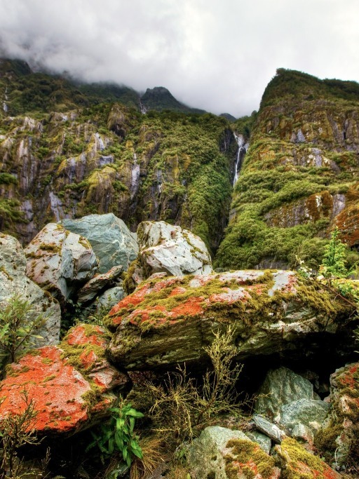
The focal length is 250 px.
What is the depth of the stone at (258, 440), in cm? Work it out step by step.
Endpoints: (245, 433), (270, 453)
Physical size ~ 40.6 cm
Size in pixels = sqrt((270 - 245)**2 + (453 - 433)**2) = 32 px
Depth = focal length * physical size / size in pixels = 250 * 40.6 / 32 = 317.2 cm
